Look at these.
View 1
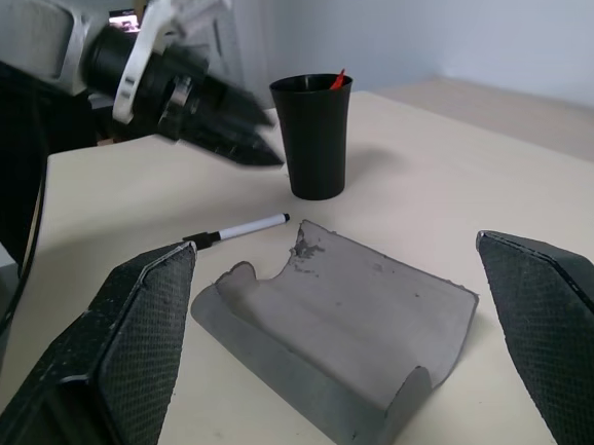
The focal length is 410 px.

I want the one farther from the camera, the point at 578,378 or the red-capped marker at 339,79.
the red-capped marker at 339,79
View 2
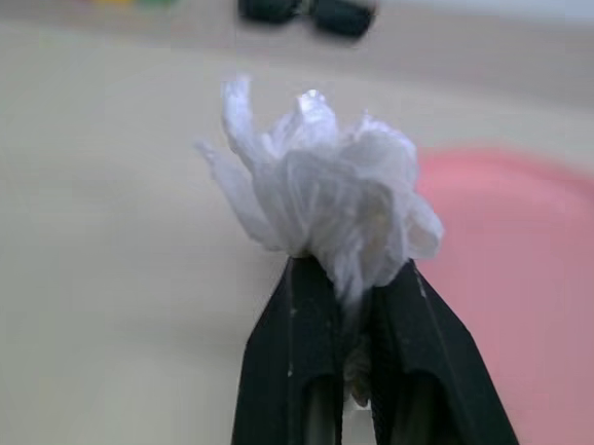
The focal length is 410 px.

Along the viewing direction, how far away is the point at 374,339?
about 0.068 meters
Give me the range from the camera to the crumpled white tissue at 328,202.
about 0.071 meters
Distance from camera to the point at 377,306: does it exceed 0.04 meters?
yes
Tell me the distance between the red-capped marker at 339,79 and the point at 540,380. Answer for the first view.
about 0.351 meters
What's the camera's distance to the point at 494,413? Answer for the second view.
about 0.057 meters
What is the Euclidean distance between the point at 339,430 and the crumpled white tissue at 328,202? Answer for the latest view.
about 0.037 meters
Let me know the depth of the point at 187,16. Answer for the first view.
about 0.277 meters
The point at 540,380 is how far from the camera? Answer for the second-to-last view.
about 0.075 meters
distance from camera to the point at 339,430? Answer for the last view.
about 0.063 meters
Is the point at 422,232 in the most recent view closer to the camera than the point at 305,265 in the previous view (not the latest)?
yes
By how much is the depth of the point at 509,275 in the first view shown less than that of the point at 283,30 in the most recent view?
0.335 meters
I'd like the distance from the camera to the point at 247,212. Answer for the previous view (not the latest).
about 0.419 meters
